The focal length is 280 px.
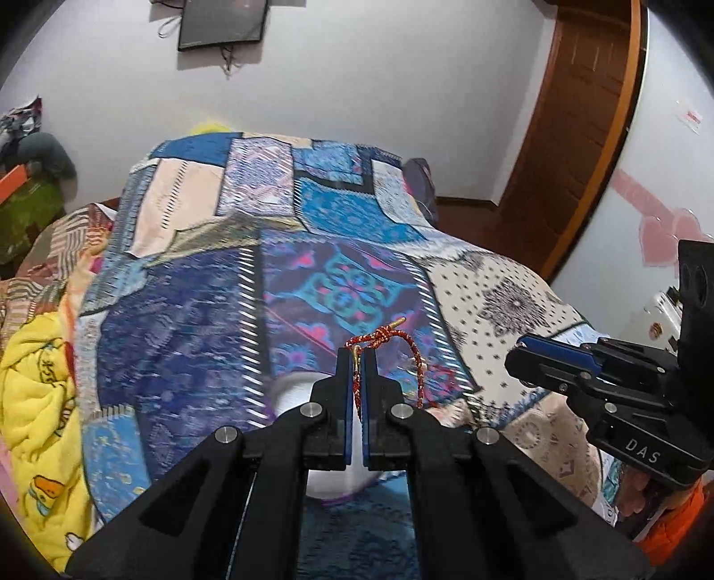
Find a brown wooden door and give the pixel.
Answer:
(575,130)

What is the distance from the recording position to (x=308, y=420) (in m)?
0.074

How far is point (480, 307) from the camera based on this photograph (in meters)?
0.340

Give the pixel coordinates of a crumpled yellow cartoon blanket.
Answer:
(40,401)

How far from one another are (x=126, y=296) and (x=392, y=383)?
32.3 cm

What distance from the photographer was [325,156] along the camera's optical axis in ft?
2.235

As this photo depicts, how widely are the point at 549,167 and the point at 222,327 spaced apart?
2094 millimetres

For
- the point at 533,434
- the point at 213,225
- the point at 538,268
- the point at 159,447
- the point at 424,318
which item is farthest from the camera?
the point at 538,268

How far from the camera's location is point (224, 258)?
11.11 inches

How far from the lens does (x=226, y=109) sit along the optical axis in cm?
101.4

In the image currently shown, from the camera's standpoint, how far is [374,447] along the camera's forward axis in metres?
0.068

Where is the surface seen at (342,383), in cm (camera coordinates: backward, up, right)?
(-9.3, -3.4, -0.5)

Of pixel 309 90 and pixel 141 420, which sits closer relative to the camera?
pixel 141 420

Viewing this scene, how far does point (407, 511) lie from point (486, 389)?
15.6 centimetres

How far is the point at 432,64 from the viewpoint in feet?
3.737

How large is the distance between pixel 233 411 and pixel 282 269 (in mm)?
158

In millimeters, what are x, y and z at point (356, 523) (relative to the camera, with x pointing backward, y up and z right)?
(-136, -161, -1)

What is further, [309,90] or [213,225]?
[309,90]

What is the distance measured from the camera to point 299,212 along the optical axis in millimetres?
551
